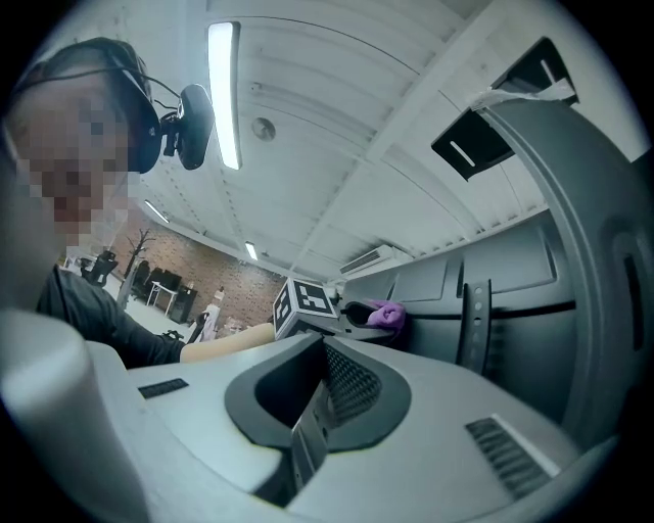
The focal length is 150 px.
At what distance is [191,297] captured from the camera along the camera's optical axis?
11.228 feet

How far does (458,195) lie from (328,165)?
137.3cm

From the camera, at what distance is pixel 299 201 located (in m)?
2.053

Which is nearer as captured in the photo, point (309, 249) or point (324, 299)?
point (324, 299)

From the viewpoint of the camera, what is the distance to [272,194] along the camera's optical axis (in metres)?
2.041

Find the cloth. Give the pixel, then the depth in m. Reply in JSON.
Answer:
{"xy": [384, 315], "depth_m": 0.232}

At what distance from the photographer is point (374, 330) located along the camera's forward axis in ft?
0.726

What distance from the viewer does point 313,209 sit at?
7.013 ft

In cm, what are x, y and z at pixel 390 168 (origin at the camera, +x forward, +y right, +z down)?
(125.8, 62.8, -85.1)

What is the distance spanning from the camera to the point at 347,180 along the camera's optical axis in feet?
4.735

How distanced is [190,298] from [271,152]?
4.325 meters

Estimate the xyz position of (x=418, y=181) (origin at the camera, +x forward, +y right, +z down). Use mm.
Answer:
(1269, 919, -752)

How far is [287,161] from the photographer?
1.498 m

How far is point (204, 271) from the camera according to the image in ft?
12.374

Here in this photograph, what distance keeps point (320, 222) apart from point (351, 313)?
206.8 cm

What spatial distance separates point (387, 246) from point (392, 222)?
43.1 centimetres

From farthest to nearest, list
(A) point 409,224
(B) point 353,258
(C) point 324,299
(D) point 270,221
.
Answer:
1. (B) point 353,258
2. (D) point 270,221
3. (A) point 409,224
4. (C) point 324,299

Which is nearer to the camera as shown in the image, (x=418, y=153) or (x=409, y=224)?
(x=418, y=153)
